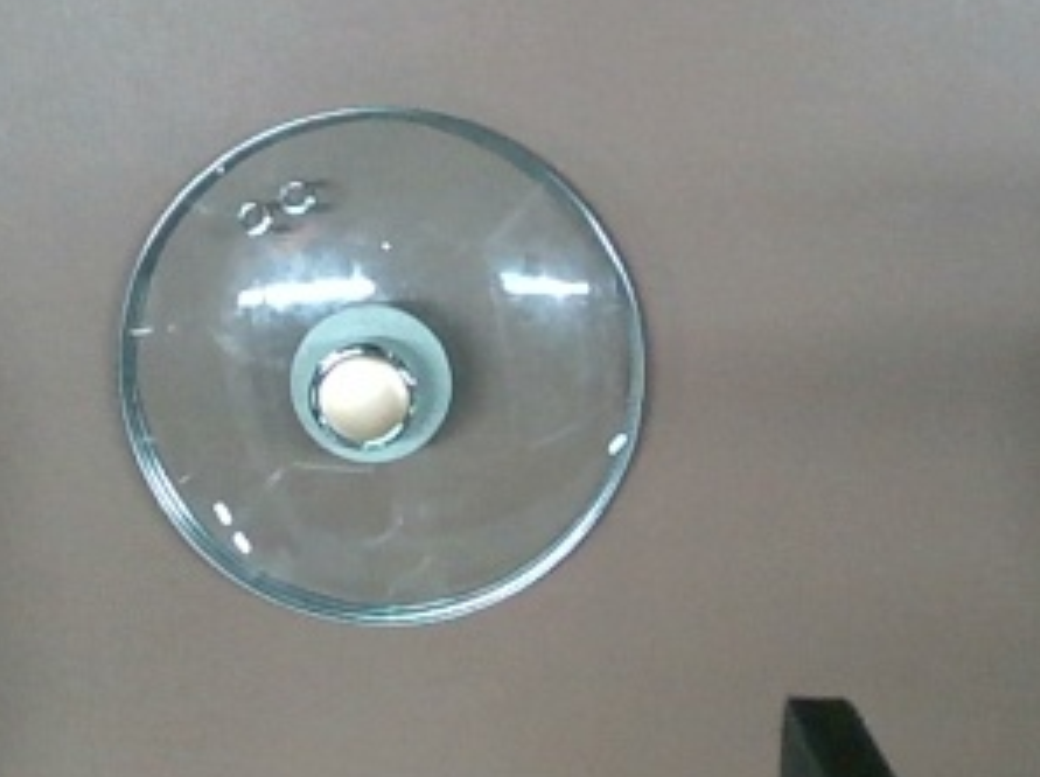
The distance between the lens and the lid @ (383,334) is 0.590 meters.
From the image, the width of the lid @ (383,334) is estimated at 0.242 meters.
